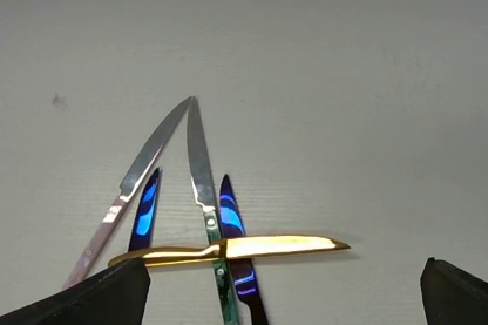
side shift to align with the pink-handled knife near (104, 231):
0.165 m left
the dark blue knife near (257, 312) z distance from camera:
0.387 m
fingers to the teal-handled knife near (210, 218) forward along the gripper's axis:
0.181 m
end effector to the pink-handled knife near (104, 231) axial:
0.180 m
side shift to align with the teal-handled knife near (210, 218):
0.064 m left
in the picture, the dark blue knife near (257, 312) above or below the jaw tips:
below
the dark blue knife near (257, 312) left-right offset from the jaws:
0.020 m left
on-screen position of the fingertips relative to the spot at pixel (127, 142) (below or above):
below
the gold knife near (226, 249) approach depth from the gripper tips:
0.151 m
